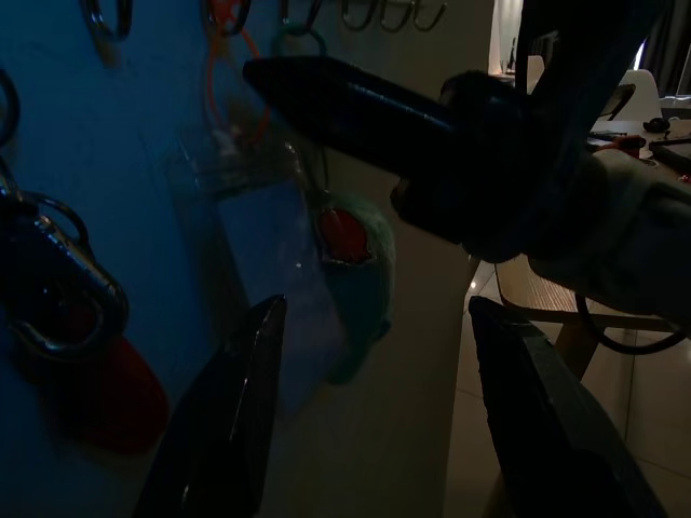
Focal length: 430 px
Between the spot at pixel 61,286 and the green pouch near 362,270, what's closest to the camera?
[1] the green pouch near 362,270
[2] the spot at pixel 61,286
[2] the spot at pixel 61,286
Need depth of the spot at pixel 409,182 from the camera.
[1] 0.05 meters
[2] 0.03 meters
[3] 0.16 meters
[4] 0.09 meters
[3] 0.16 meters
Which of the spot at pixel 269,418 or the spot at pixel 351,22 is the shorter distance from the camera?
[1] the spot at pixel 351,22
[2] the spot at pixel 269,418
[2] the spot at pixel 269,418
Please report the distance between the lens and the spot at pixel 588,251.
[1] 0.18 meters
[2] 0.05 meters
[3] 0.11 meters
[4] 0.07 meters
[1] 0.18 meters
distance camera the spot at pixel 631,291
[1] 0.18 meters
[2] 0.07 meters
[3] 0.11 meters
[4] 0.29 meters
[1] 0.18 meters
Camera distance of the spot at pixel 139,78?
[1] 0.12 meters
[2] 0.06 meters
[1] 0.12 meters
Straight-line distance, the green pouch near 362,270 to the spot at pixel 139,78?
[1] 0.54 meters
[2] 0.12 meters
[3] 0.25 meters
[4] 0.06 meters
[2] 0.12 meters
